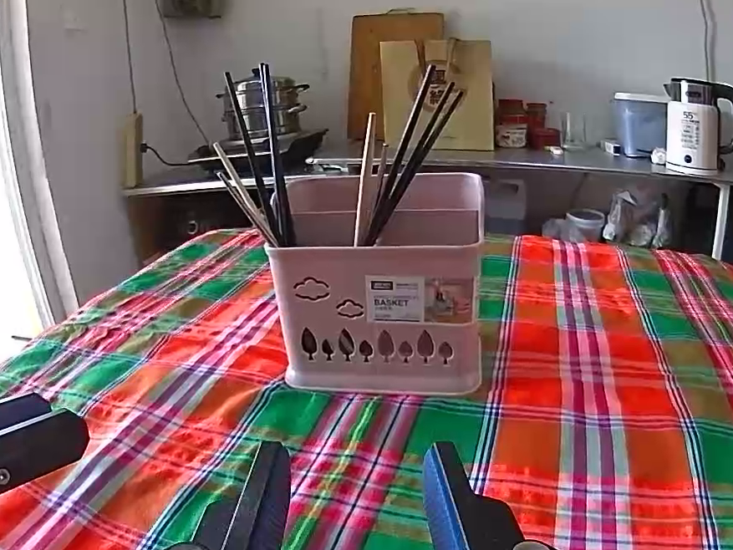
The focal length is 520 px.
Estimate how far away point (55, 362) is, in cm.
44.4
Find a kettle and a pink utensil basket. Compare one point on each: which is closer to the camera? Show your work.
Kettle: pixel (697, 146), depth: about 98.2 cm
Pink utensil basket: pixel (372, 320), depth: about 35.2 cm
Depths: 35.2 < 98.2
Answer: pink utensil basket
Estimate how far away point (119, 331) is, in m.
0.489
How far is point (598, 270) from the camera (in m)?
0.550
